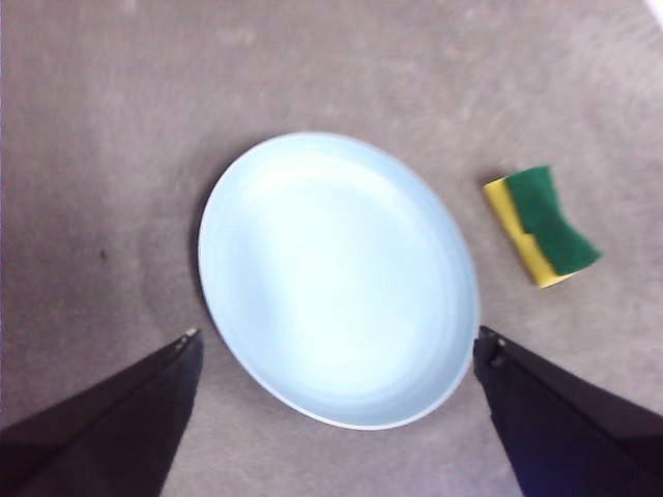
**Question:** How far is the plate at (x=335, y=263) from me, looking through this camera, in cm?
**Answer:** 32.8 cm

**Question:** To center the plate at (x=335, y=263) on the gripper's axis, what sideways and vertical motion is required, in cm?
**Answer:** left by 0.3 cm, down by 5.2 cm

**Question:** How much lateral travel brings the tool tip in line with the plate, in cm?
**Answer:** left by 0.3 cm

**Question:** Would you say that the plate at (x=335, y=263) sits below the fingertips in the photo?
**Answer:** no

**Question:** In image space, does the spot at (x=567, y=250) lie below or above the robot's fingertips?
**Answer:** above

